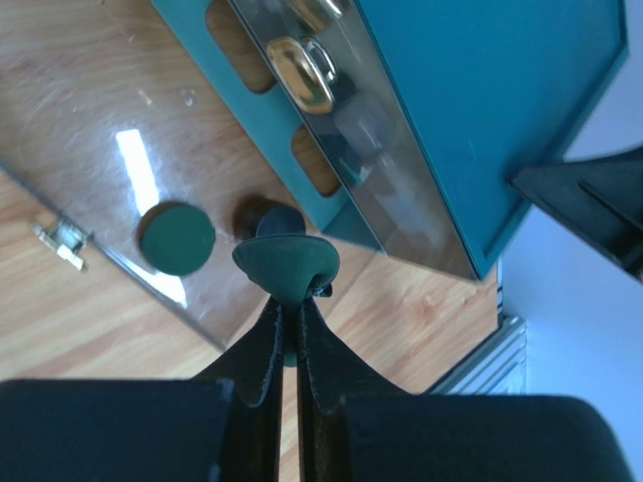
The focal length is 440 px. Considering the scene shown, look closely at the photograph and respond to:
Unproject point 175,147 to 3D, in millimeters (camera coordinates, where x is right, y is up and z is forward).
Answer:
(-101, 64, 292)

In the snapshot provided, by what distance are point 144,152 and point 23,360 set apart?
0.495 feet

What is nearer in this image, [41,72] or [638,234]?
[41,72]

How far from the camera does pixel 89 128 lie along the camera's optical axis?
10.05 inches

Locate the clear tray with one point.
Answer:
(11,111)

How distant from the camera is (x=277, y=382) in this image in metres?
0.075

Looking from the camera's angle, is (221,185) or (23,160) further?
(221,185)

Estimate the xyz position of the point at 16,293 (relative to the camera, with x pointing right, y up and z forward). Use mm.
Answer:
(-182, -31, 246)

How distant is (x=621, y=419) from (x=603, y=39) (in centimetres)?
58.1

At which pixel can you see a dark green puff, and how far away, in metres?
[287,264], 0.131 metres

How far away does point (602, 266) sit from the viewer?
1.933 feet

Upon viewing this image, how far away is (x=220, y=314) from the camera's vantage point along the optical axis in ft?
1.126

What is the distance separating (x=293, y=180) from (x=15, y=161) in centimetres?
19.3

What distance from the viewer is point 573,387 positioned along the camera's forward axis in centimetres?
69.5

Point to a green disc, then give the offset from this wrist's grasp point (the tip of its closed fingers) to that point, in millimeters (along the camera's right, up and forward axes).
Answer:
[178,238], offset (-89, 22, 147)

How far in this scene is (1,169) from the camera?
0.753ft

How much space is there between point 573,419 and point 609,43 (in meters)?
0.380

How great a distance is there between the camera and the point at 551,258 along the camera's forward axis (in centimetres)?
63.5

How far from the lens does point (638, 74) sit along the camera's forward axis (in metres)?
0.494

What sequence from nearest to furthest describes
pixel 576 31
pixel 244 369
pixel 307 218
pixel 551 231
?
pixel 244 369 < pixel 576 31 < pixel 307 218 < pixel 551 231
